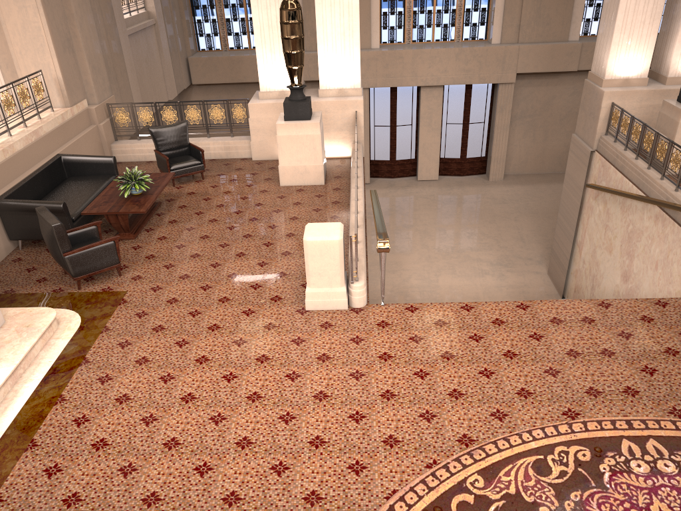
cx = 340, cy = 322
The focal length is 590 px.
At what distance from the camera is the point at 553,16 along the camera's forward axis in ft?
49.9

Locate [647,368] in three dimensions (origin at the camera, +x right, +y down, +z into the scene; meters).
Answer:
(2.67, 0.40, 5.11)

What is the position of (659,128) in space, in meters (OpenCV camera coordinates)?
(4.98, -3.04, 9.14)

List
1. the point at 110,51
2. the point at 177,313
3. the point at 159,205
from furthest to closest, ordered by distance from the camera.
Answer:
the point at 110,51 > the point at 159,205 > the point at 177,313

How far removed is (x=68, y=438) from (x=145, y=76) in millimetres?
10906

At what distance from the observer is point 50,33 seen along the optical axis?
29.4ft

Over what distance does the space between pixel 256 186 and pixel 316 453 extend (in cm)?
588

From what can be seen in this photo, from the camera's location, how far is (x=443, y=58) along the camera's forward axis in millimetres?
15511

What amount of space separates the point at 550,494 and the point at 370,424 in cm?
141

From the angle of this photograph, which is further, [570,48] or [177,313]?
[570,48]

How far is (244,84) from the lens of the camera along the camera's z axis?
16.6 meters

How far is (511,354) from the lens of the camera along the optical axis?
17.5 feet

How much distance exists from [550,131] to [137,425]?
16.0m

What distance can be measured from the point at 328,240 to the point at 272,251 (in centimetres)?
178

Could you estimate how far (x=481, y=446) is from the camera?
4.42m

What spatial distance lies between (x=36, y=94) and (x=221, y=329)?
575 cm

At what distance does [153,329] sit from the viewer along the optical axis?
5924 millimetres

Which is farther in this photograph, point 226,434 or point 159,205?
point 159,205

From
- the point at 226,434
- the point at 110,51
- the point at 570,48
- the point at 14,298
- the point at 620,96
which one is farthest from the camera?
the point at 570,48

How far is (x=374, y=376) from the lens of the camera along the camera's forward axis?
5.16m

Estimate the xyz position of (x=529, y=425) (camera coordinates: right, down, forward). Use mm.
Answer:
(1472, 801, 4574)

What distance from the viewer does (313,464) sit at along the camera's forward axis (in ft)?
14.2
